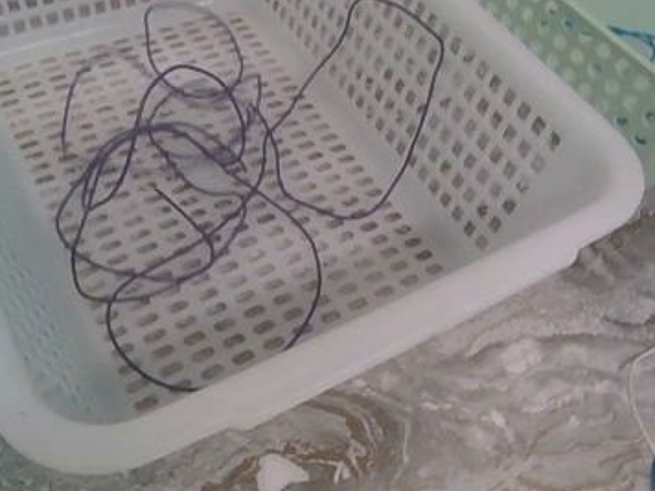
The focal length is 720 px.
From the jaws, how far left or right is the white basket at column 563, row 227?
Right: 9.7 cm.
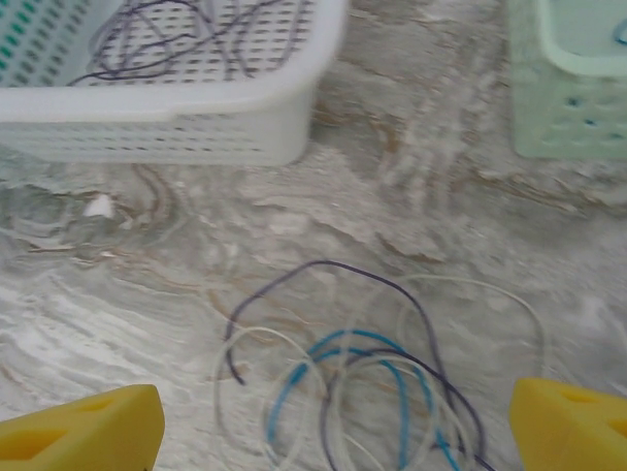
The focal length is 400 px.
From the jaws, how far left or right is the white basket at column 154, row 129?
Left: 9.1 cm.
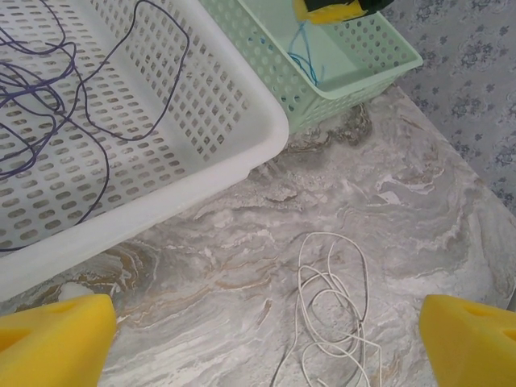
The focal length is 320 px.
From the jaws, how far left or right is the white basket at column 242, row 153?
Left: 1.6 cm.
